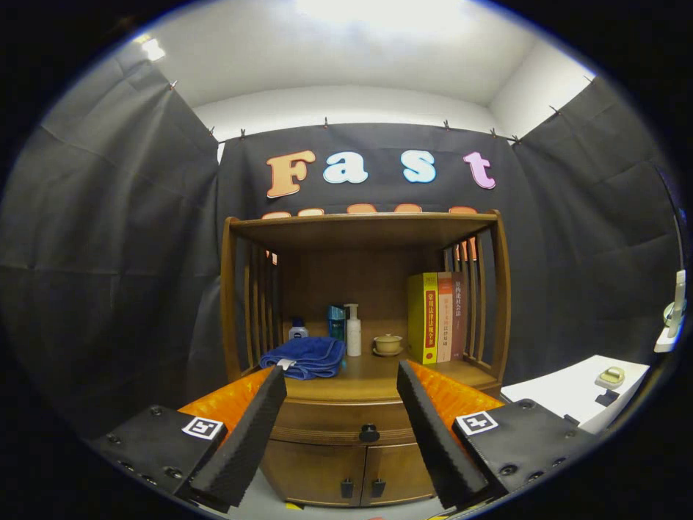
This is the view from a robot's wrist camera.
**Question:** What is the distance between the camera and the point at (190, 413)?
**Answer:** 6.6 cm.

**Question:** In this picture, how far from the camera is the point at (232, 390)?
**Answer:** 9.8 cm.

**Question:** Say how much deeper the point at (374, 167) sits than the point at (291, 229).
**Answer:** 77.9 cm.

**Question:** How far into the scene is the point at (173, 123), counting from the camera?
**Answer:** 75.2 cm.

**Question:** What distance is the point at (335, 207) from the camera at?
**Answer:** 122.1 cm.

